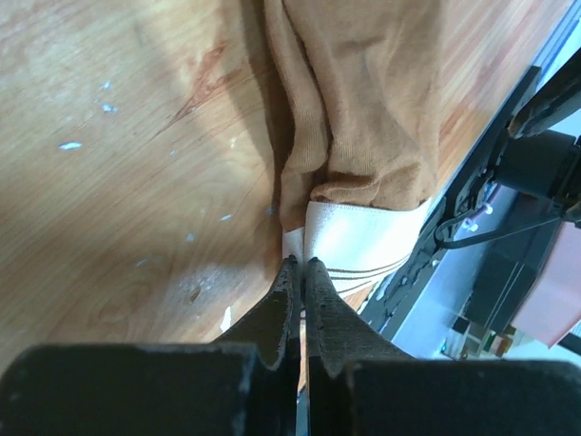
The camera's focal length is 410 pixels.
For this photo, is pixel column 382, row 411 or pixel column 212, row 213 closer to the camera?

pixel column 382, row 411

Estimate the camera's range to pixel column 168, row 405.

about 32 millimeters

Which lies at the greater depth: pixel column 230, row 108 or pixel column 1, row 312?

pixel column 230, row 108

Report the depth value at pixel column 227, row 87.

about 111 millimeters

